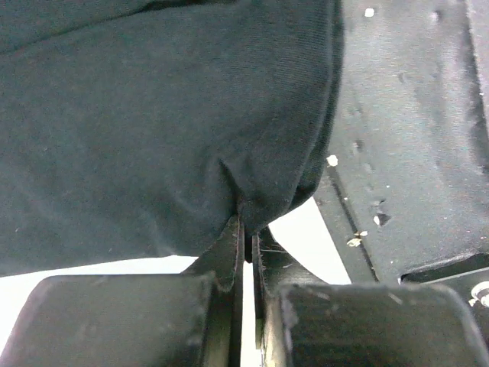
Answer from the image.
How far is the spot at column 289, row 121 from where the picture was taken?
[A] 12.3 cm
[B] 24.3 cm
A

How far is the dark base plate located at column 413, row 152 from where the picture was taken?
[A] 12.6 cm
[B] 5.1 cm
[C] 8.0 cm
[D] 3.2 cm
A

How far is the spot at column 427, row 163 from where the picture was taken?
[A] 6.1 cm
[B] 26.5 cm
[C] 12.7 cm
C

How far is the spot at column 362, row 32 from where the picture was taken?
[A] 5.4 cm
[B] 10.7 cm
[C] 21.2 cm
B

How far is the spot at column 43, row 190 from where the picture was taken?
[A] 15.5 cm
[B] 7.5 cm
A

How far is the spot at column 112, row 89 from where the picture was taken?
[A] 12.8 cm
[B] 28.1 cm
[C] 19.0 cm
A

